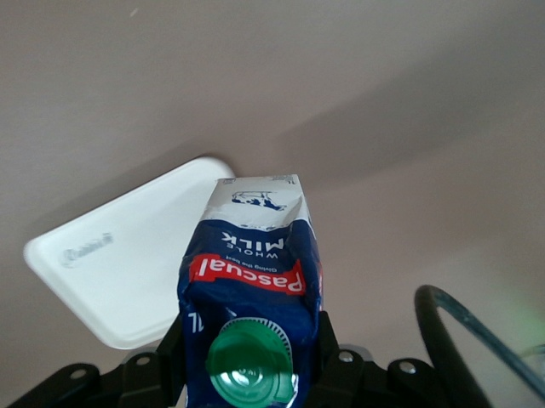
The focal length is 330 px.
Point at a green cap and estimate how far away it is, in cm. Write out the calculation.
Pixel: (249, 363)
Endpoints: (206, 365), (290, 361)
Size in pixels = √((290 - 206)² + (365 - 361)²) = 84 px
Physical size ≈ 3.0 cm
Depth = focal length · physical size / size in pixels = 330 · 3.0 / 84 = 11.8 cm
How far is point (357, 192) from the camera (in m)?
0.422
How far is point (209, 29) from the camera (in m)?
0.339
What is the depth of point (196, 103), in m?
0.370
